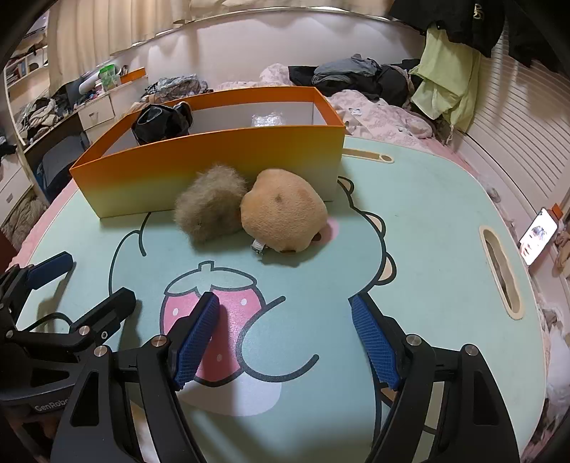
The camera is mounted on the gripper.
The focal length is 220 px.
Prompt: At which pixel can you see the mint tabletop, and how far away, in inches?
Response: (428, 221), 6.5 inches

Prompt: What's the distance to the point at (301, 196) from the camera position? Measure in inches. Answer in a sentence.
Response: It's 5.1 inches away.

